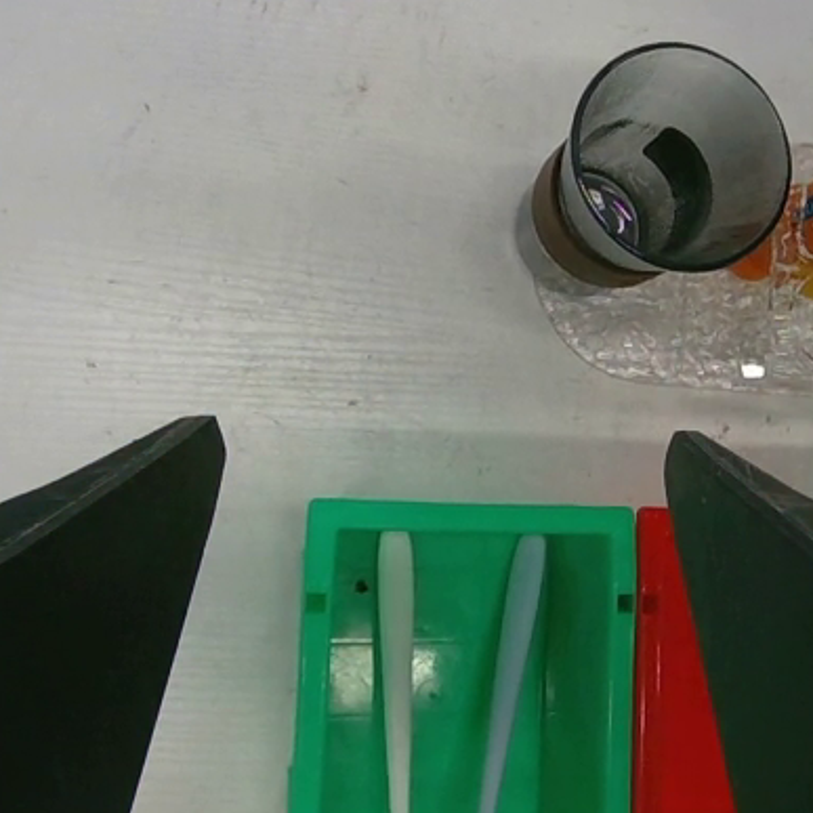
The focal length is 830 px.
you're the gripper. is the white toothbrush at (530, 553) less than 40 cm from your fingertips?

yes

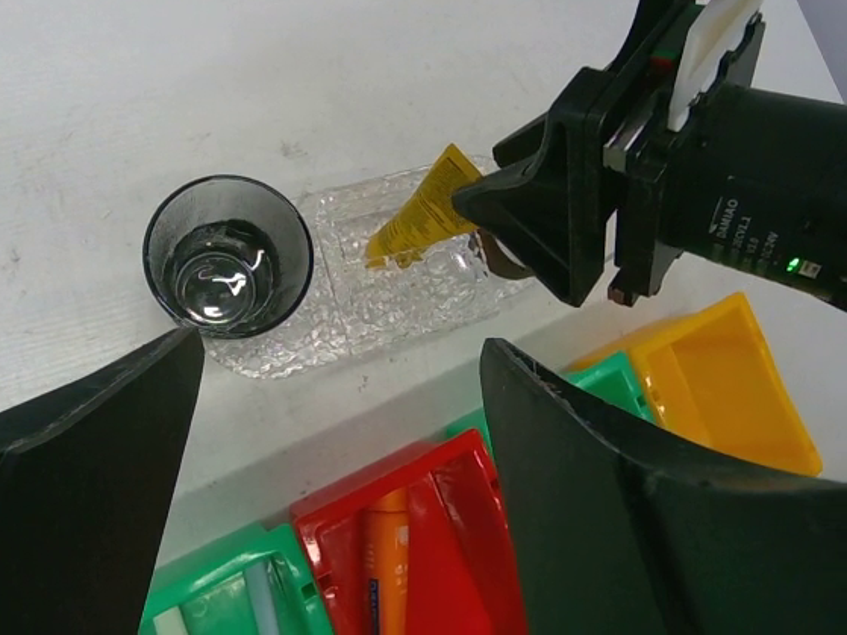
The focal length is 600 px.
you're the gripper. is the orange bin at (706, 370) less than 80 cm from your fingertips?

yes

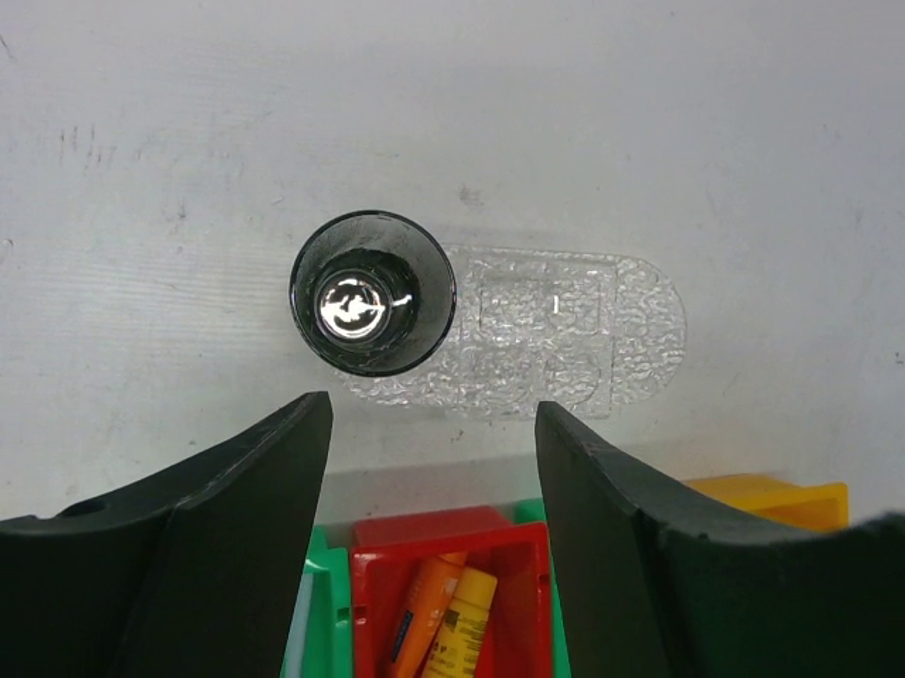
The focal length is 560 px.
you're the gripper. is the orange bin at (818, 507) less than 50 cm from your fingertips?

yes

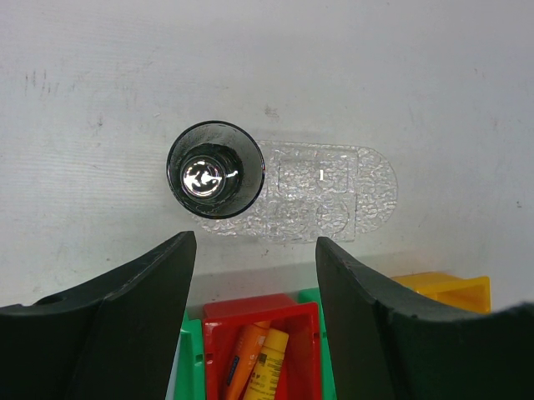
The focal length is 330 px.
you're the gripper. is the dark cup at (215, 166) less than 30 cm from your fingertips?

yes

